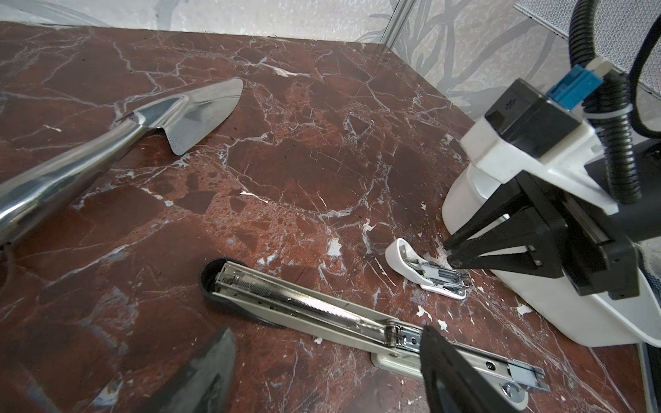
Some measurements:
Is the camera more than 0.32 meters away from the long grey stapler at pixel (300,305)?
no

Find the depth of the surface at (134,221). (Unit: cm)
18.0 centimeters

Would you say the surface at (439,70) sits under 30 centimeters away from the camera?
no

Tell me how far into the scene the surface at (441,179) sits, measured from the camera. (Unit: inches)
15.1 inches

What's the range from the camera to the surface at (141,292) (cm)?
15.8 centimeters

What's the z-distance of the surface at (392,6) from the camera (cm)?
65.3 centimeters

